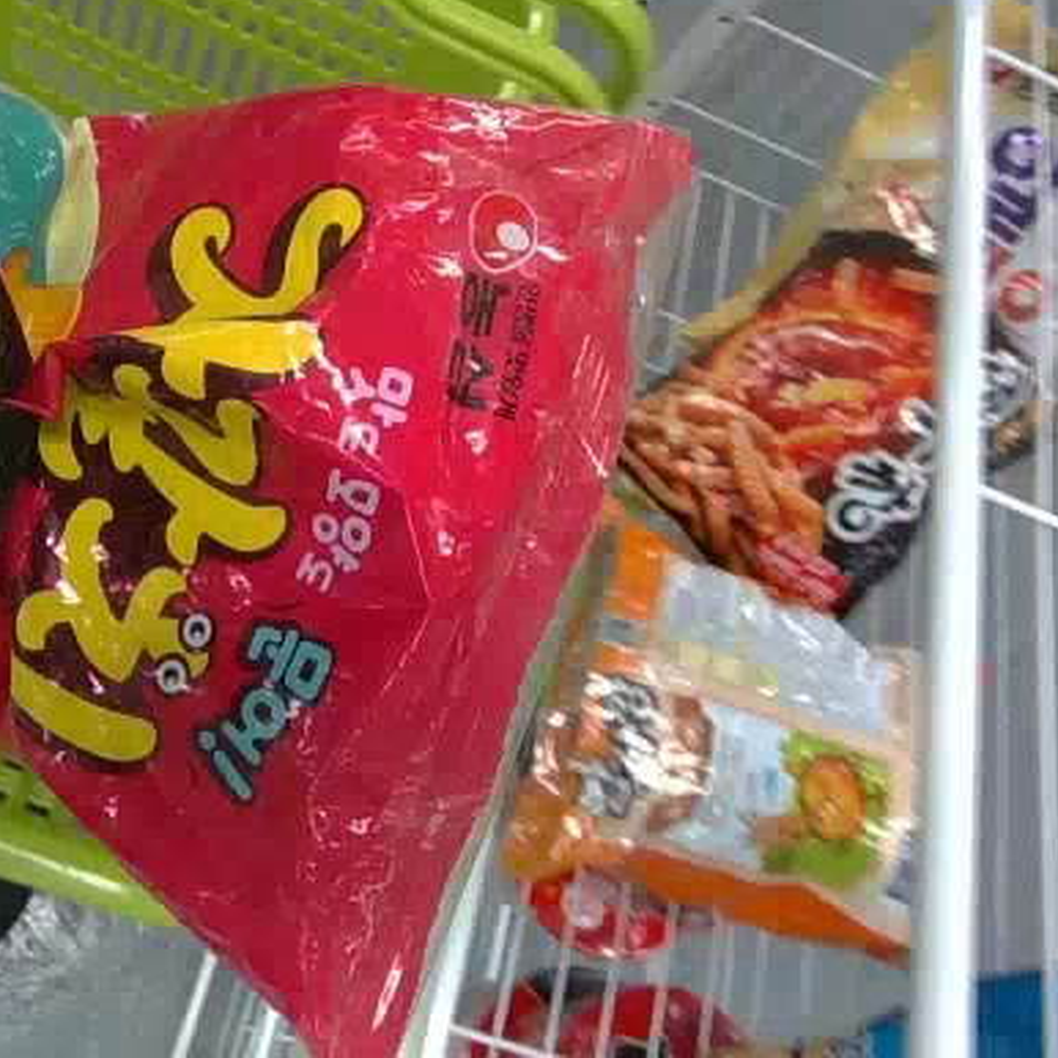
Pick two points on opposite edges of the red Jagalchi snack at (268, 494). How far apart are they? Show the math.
Physical size ~ 13.9 cm
Edge pixels: (129, 867), (418, 94)
Size in the image = sqrt((418 - 129)**2 + (867 - 94)**2) = 825 px
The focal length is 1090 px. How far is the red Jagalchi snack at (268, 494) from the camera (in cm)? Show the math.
Distance = focal length * physical size / size in the image = 1090 * 13.9 / 825 = 18.4 cm
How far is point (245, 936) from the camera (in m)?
0.16
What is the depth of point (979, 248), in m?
0.30
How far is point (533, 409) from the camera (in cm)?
17.8
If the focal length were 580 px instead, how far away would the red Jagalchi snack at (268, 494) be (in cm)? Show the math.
Distance = focal length * physical size / size in the image = 580 * 13.9 / 825 = 9.8 cm
